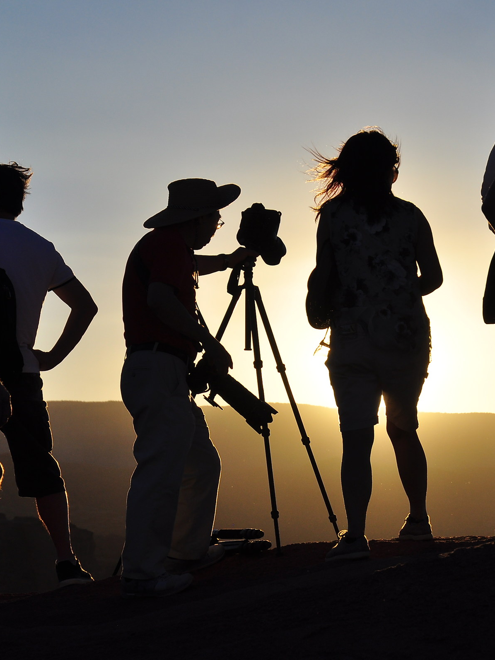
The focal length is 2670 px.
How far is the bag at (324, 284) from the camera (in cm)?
1010.0
